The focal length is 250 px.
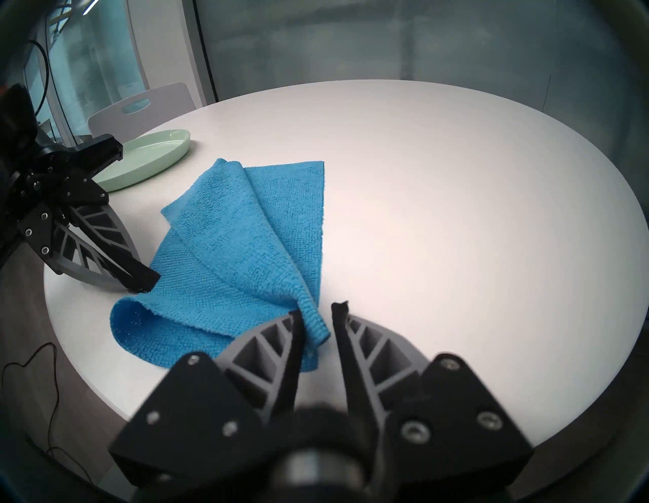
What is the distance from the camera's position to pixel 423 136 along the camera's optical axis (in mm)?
328

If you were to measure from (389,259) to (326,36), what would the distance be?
96.5 cm

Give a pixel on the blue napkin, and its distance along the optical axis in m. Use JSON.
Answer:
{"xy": [242, 252], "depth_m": 0.165}

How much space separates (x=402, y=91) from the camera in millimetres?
556

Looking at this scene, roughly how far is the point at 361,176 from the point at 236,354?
21.8cm

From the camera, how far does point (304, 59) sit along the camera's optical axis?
87.4cm

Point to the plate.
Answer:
[154,154]

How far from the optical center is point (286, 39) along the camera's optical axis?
84.7 cm

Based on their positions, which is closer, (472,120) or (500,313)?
(500,313)

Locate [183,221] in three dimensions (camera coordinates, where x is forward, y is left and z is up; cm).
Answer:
(21.2, 12.3, 2.2)

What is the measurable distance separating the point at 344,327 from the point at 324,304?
1.67 inches

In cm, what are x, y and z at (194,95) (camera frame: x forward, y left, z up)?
(113.1, 63.7, 75.5)

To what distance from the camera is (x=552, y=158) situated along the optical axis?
0.267 m

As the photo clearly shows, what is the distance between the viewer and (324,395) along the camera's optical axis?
0.107 metres

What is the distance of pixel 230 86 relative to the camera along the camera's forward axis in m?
1.106

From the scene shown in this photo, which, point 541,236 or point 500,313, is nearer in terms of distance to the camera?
point 500,313

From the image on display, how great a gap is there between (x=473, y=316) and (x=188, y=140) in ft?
1.318

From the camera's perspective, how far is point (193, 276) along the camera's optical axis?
169 millimetres

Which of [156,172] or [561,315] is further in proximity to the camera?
[156,172]
